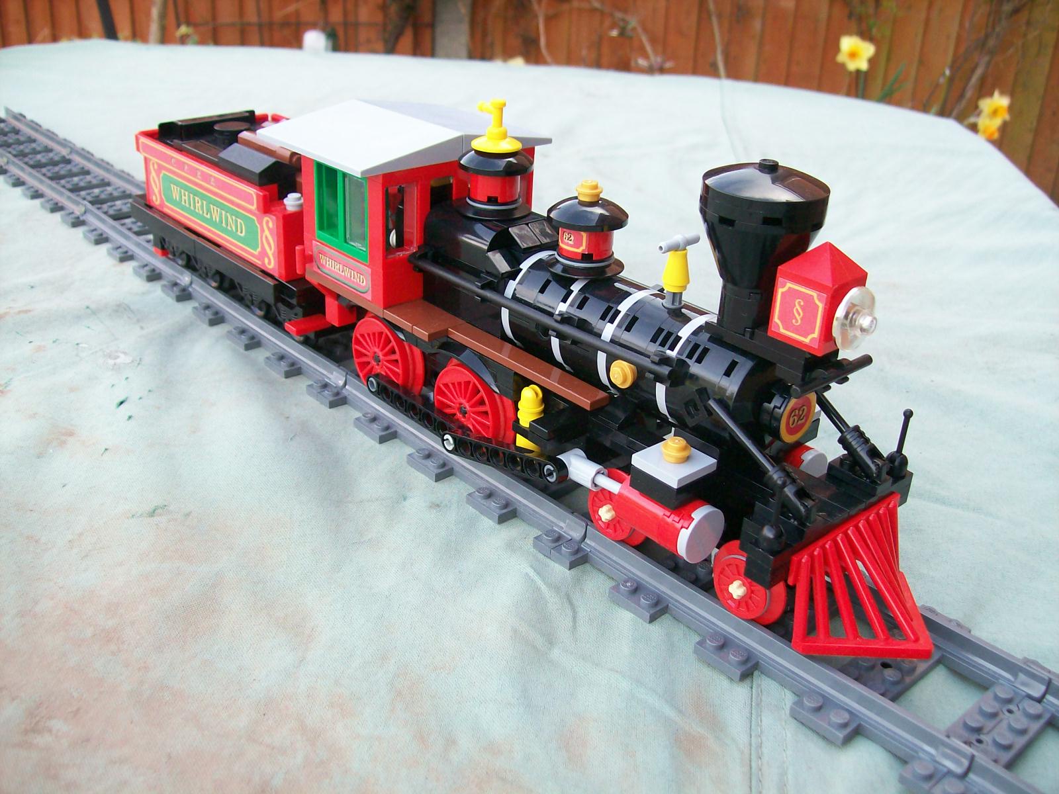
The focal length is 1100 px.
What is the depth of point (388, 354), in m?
0.391
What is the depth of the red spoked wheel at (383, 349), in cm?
39.5
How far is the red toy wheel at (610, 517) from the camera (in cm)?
32.1
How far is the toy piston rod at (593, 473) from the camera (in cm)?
31.2
